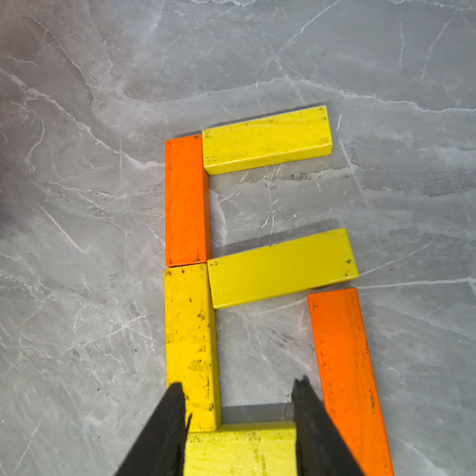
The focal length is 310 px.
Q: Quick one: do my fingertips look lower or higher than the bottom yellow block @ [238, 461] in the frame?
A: In the frame, the fingertips appear higher than the bottom yellow block @ [238, 461].
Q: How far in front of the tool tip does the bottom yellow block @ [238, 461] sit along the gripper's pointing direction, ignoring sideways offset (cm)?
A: 3.6 centimeters from the fingertips.
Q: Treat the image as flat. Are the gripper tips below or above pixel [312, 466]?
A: In the image, the gripper tips are above pixel [312, 466].
